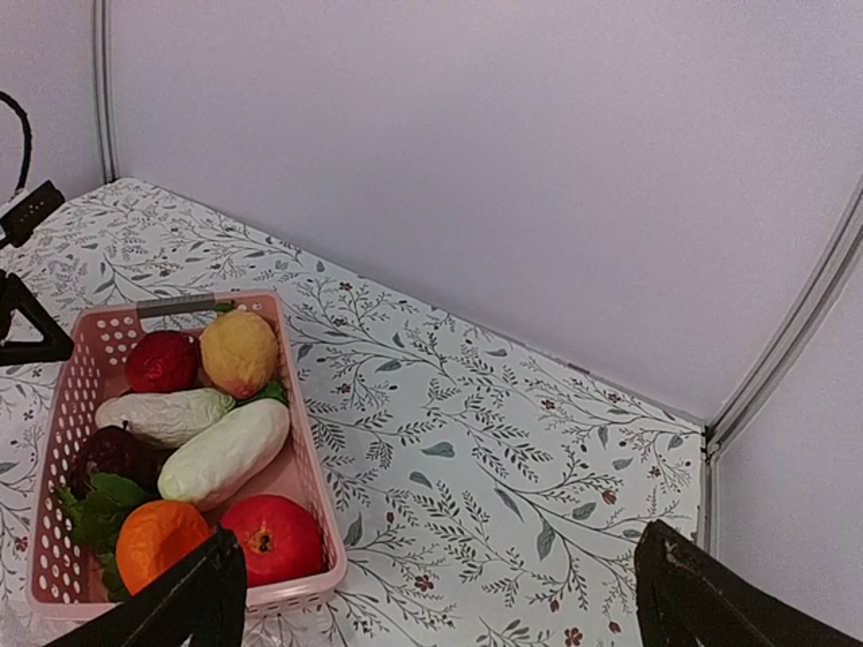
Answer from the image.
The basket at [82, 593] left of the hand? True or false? true
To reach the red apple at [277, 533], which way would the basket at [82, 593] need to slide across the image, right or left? right
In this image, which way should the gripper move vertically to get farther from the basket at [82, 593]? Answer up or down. up
